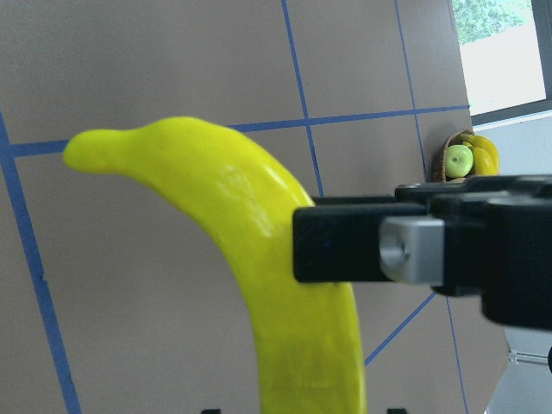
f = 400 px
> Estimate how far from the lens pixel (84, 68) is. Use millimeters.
roughly 361 mm
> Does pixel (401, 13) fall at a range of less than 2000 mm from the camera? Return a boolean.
true
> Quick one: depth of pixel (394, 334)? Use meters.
roughly 0.738 m
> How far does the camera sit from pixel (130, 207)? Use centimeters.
roughly 38.2 cm
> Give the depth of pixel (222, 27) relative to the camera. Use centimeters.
roughly 48.7 cm
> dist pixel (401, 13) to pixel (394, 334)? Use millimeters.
roughly 672 mm
